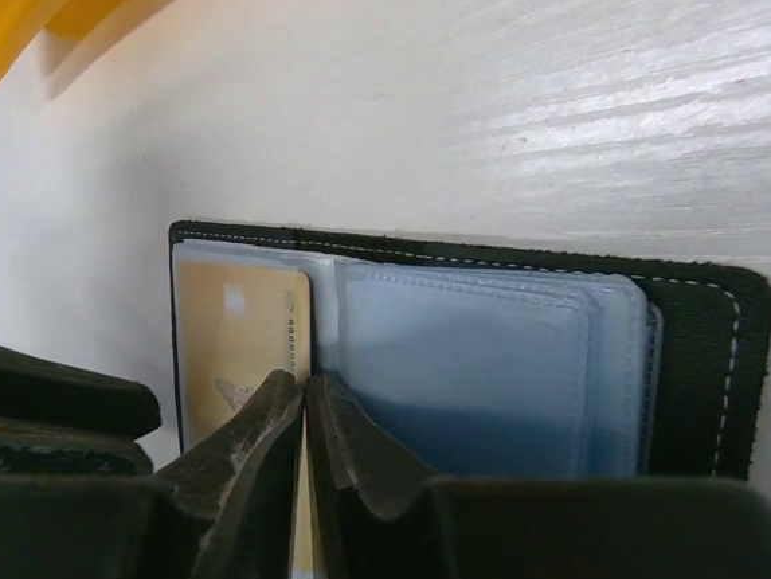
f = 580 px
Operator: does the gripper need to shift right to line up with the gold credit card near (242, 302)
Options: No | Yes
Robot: No
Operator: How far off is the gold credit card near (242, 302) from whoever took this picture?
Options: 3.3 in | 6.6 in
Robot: 6.6 in
